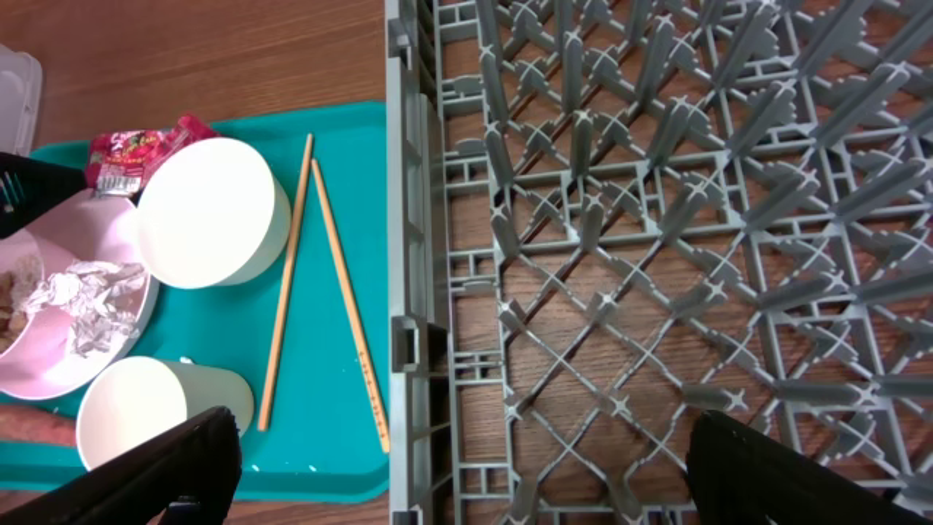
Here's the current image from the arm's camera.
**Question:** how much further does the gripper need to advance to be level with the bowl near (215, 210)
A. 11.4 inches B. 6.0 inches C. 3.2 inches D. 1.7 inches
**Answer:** A

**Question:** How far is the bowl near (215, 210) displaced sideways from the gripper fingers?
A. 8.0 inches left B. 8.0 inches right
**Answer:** A

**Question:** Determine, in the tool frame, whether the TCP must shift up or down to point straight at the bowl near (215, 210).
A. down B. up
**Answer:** A

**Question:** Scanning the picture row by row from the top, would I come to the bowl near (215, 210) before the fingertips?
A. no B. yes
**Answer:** B

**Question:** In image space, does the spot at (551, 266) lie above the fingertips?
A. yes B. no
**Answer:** A

